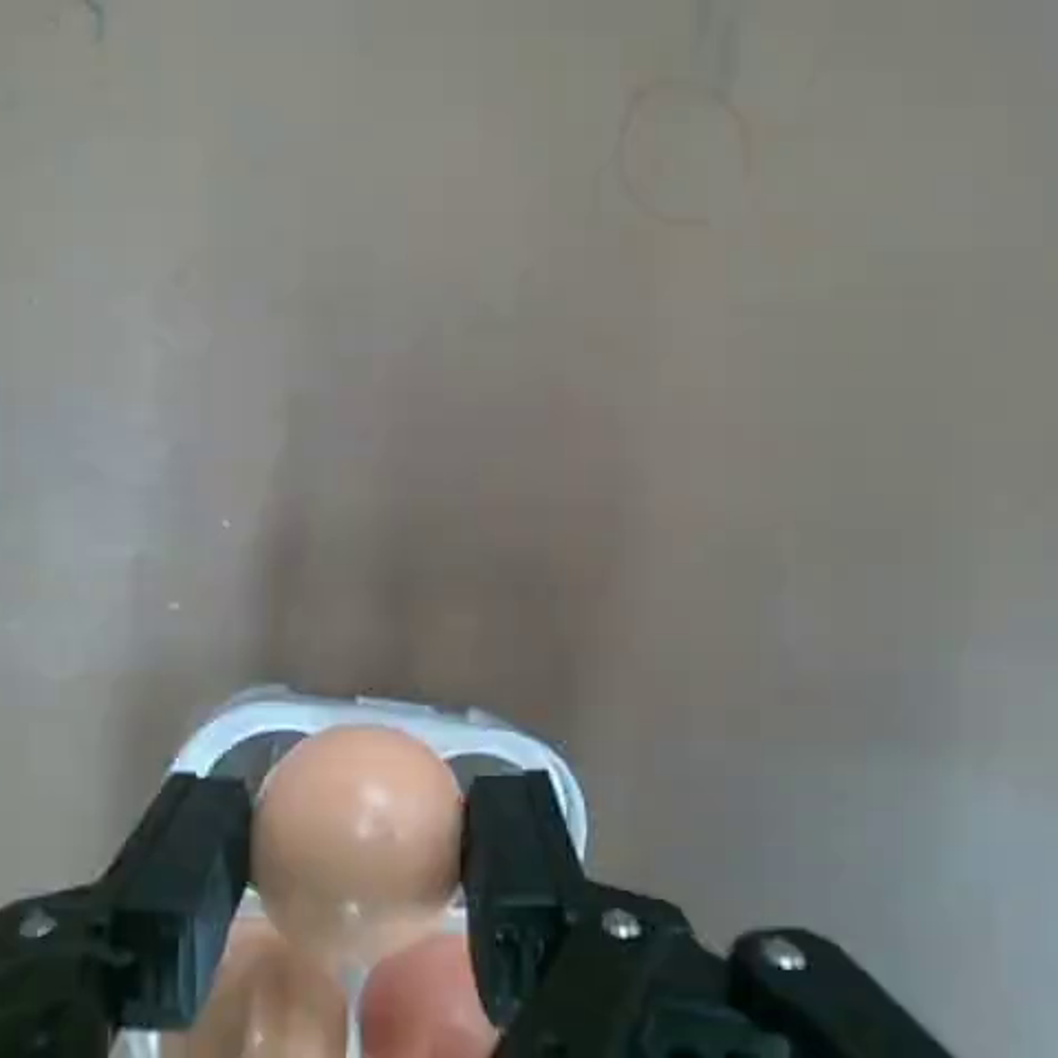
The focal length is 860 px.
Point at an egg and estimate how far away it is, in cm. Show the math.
Pixel: (355, 825)
Edges: (357, 726), (357, 957)
Size in pixels = 957 - 726 = 231 px
Real size ~ 3.4 cm
Depth = focal length * real size / size in pixels = 860 * 3.4 / 231 = 12.7 cm
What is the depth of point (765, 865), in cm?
25.4
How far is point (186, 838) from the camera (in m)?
0.11
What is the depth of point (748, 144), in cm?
25.2
